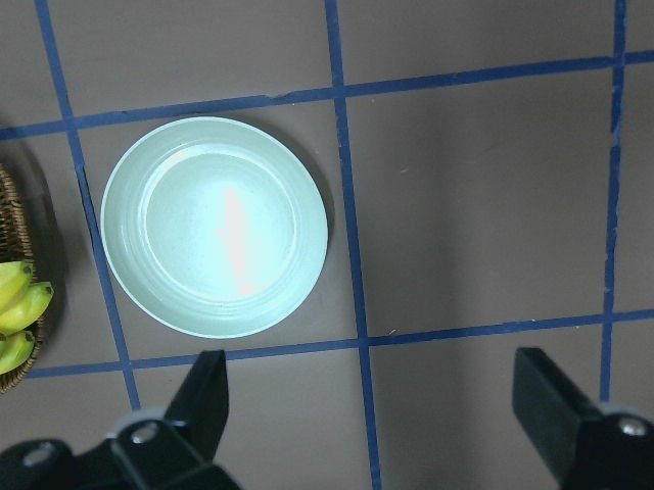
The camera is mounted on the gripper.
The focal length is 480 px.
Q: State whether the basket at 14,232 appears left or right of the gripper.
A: Left.
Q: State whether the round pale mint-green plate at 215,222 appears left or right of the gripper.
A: Left.
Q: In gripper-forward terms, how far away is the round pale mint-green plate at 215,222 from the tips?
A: Approximately 11.0 inches.
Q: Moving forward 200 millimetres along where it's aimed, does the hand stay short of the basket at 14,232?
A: Yes.
